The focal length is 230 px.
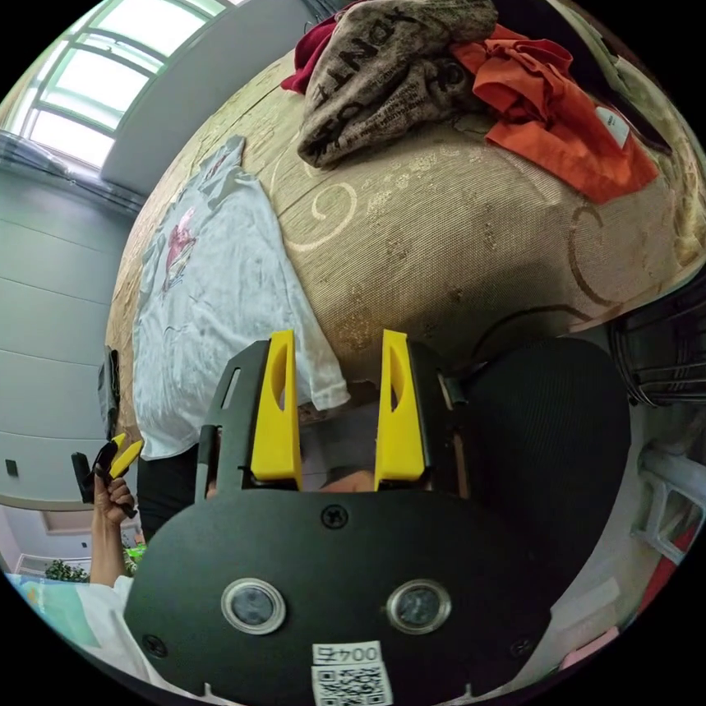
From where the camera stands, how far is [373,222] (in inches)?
9.47

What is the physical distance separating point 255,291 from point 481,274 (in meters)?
0.30

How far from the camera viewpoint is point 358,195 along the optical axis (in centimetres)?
25.8

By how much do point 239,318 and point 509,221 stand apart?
374 millimetres

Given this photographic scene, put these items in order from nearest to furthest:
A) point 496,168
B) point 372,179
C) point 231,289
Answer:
point 496,168 → point 372,179 → point 231,289

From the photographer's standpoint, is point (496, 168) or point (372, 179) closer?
point (496, 168)

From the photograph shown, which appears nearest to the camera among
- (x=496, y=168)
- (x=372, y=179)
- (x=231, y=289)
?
(x=496, y=168)

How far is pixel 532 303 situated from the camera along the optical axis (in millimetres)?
214

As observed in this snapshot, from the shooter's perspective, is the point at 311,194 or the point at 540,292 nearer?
the point at 540,292

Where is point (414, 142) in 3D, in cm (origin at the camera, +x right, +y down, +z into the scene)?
(8.8, -28.1, 22.4)

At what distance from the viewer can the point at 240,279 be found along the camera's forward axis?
1.115ft

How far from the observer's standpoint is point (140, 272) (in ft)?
2.55

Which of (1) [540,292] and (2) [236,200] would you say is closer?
(1) [540,292]

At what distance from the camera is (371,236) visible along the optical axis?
0.791 feet

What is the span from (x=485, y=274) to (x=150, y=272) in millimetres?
1034

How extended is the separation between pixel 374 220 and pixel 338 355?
0.17 metres

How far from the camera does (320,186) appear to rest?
300 mm

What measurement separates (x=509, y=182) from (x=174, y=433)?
2.589 feet

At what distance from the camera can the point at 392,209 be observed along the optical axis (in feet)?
0.75

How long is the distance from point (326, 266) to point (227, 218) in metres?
0.32

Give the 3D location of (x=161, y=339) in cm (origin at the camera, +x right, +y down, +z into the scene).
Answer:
(-50.0, -3.0, 47.4)

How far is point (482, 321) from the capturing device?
0.24 meters

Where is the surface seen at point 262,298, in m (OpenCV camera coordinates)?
(-0.130, -0.077, 0.308)
